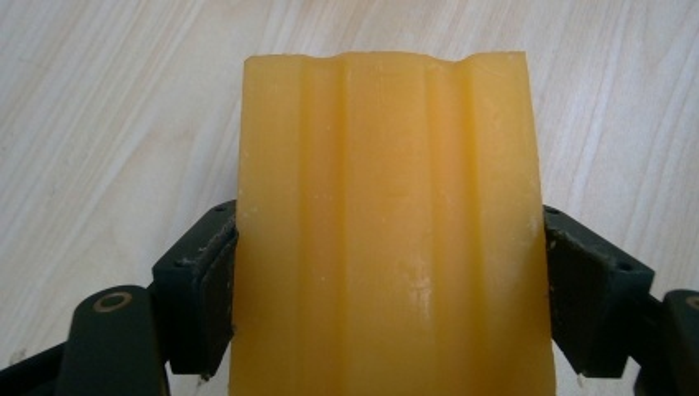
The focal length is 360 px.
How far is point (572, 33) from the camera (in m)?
0.150
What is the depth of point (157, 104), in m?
0.160
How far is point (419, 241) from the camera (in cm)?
7.6
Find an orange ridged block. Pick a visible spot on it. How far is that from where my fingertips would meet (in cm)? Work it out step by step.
Where the fingertips would meet: pixel (380, 221), depth ≈ 11.4 cm
Orange ridged block: pixel (391, 302), depth ≈ 7.5 cm
Ahead = object depth - fingertip depth = 7.5 - 11.4 = -3.9 cm
Right of the fingertips ≈ -0.1 cm
Down from the fingertips ≈ 1.4 cm
Straight-line distance = sqrt(ahead^2 + right^2 + down^2) = sqrt((-3.9)^2 + (-0.1)^2 + 1.4^2) = 4.1 cm
